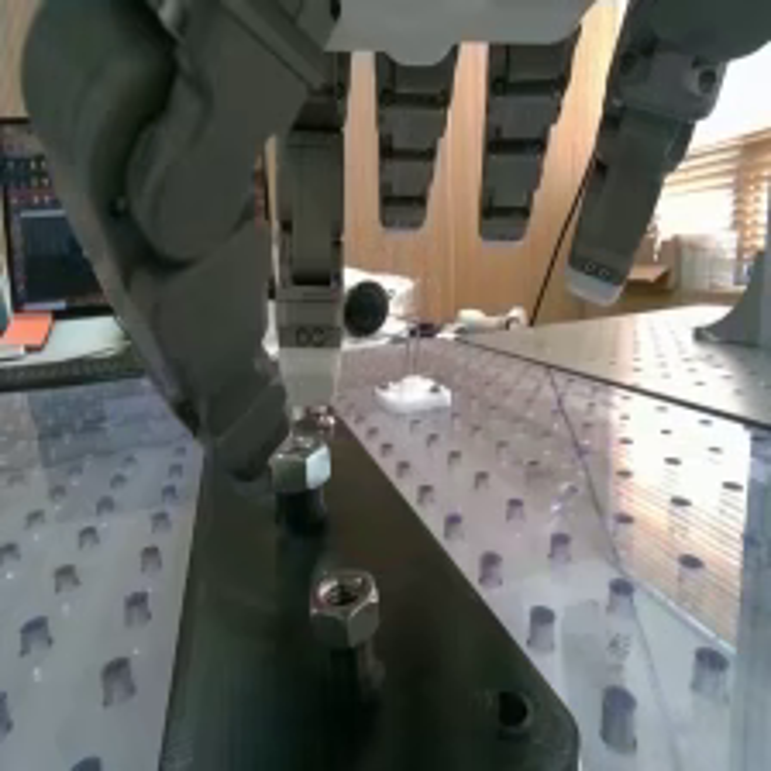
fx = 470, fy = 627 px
[request] Looking at the picture, what's the actual width of the larger-looking silver metal nut at (345, 604) (meters)?
[reply] 0.012
[request] Can you tell how far the larger-looking silver metal nut at (345, 604) is from the camera (meters)?
[reply] 0.092
